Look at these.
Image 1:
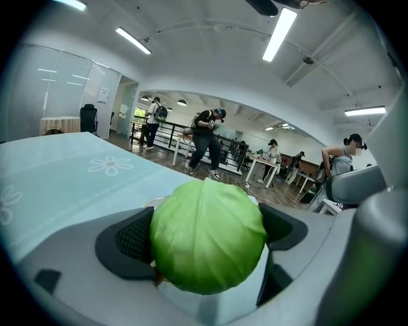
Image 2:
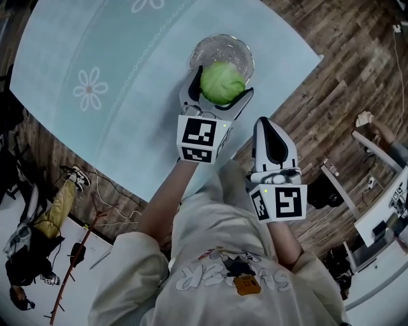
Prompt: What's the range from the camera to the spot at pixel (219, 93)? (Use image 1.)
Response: Its depth is about 2.45 m.

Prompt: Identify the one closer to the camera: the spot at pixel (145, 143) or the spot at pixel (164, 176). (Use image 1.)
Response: The closer one is the spot at pixel (164, 176).

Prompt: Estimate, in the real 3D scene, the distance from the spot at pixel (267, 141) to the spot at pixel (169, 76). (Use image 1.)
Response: About 5.33 m.

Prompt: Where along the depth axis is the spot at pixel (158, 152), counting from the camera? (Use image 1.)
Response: Roughly 2.67 m.

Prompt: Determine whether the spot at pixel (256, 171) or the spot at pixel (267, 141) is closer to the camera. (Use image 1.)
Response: Going with the spot at pixel (256, 171).

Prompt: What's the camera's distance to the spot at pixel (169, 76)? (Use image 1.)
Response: About 2.56 m from the camera.

